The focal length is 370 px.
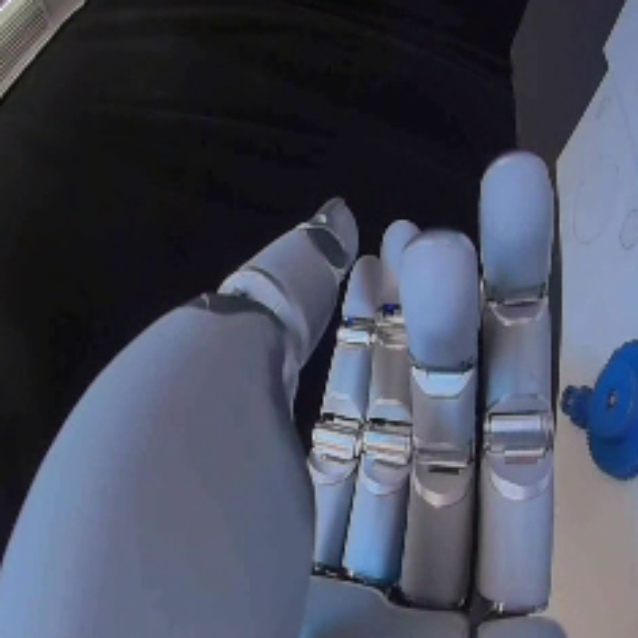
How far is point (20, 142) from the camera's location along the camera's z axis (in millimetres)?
841

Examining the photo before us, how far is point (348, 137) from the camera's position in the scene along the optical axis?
2.282 ft

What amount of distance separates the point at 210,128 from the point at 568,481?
770 mm

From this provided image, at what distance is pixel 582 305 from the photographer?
25.8 cm

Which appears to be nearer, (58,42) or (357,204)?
(357,204)

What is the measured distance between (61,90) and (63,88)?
0.011 metres

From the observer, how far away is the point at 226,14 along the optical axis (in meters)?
0.881

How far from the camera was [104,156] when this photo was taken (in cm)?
74.8

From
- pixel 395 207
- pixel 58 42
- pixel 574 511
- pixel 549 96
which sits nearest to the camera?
pixel 574 511

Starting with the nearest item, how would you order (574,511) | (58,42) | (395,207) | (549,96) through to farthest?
(574,511)
(549,96)
(395,207)
(58,42)

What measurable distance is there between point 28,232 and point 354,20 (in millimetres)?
896

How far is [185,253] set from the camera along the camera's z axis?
0.634 metres

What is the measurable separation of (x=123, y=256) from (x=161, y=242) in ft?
0.270

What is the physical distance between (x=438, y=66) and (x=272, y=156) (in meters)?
0.423

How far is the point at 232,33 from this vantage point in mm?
847

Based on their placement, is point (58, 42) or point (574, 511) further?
point (58, 42)

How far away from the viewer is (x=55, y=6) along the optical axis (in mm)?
1092

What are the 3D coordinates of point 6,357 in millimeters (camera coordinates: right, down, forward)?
(-646, 51, 594)

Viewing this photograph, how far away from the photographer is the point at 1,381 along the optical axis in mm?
577

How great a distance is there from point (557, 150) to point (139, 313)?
2.122 feet

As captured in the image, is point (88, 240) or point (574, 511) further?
point (88, 240)

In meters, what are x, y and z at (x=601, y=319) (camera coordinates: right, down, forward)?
(0.202, -0.004, 0.225)

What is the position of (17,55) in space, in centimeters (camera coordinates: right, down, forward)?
(-113.8, -87.3, 101.7)
